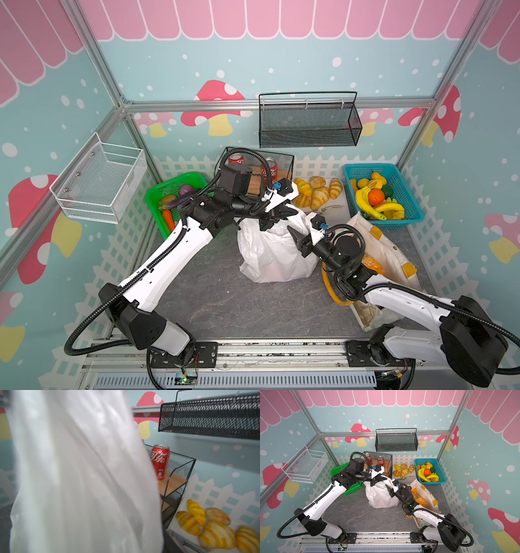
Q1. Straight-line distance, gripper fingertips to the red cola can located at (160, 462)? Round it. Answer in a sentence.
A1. The red cola can located at (160, 462) is 25 cm away.

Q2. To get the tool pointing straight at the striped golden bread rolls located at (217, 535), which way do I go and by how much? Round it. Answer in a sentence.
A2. Shift 30 cm to the right and 24 cm down.

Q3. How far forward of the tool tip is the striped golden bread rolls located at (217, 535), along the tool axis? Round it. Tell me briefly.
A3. About 11 cm, forward only.

